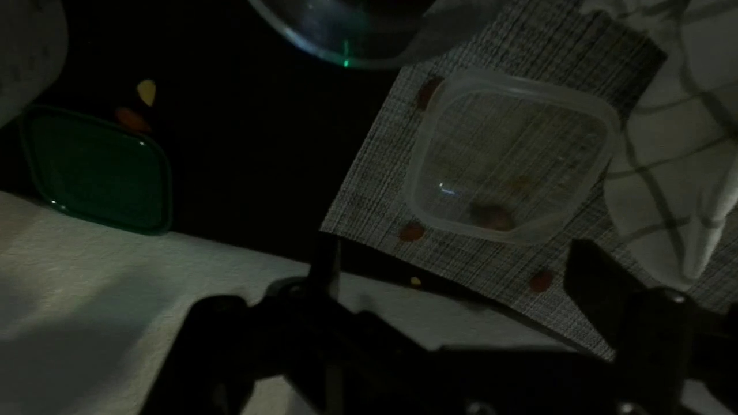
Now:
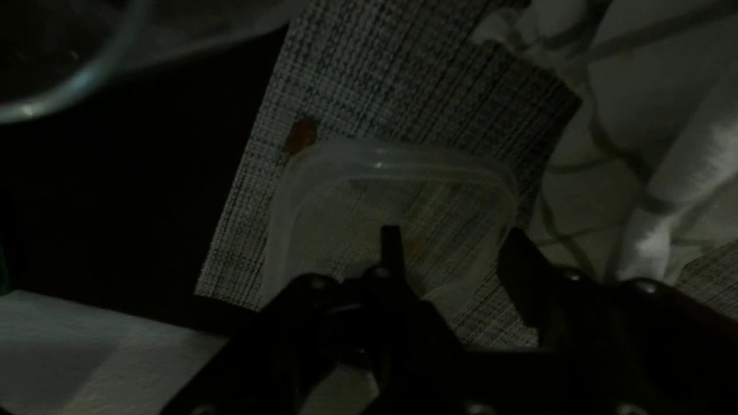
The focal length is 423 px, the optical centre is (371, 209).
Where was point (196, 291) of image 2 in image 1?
[321, 228]
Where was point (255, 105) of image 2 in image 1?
[395, 69]
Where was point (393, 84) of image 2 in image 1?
[508, 48]
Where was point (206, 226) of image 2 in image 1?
[338, 171]
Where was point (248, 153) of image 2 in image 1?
[383, 109]
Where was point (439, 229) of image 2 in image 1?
[531, 168]
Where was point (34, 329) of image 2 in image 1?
[190, 261]
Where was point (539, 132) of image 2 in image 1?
[624, 83]
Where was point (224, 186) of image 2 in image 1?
[359, 137]
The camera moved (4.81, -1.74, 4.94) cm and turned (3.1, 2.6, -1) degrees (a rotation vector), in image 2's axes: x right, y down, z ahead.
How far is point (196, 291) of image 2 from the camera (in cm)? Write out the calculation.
Same point in image 1: (321, 228)
Lens distortion: small
Corrected for the turn = (321, 228) rotated by (-3.1, -2.6, 1) degrees = (301, 250)
Parallax in x = 301 - 196 = 105 px
Pixels from centre = 301 - 371 = -70 px
Depth = (focal length × move right - pixels from centre × move ahead) / parallax = (423 × 4.81 - (-70) × 4.94) / 105 = (2034.63 - (-345.8)) / 105 = 2380.43 / 105 = 22.7 cm
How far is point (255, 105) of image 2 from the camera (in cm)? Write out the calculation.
Same point in image 1: (395, 69)
Lens distortion: small
Corrected for the turn = (395, 69) rotated by (-3.1, -2.6, 1) degrees = (378, 94)
Parallax in x = 378 - 255 = 123 px
Pixels from centre = 378 - 371 = 7 px
Depth = (focal length × move right - pixels from centre × move ahead) / parallax = (423 × 4.81 - 7 × 4.94) / 123 = (2034.63 - 34.58) / 123 = 2000.05 / 123 = 16.3 cm
